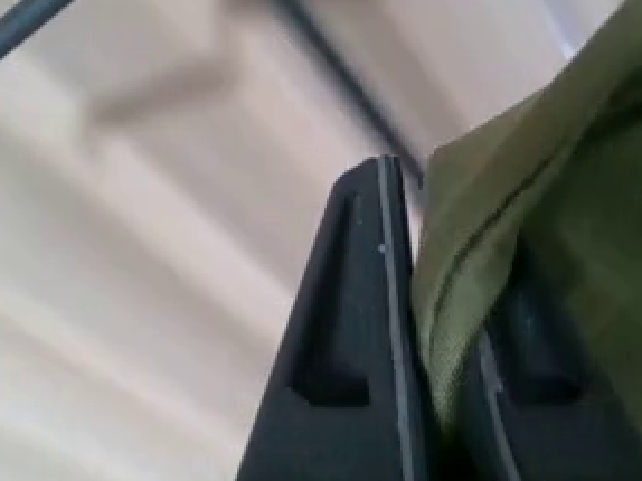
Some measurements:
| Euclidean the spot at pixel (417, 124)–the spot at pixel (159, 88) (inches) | 10 |
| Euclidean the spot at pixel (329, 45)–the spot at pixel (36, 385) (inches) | 27 |
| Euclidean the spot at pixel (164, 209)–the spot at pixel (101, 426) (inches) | 17 |
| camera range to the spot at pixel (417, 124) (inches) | 29 |
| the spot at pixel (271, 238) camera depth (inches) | 32 |
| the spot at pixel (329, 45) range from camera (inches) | 19 |
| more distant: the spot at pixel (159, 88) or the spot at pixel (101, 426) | spot at pixel (101, 426) |
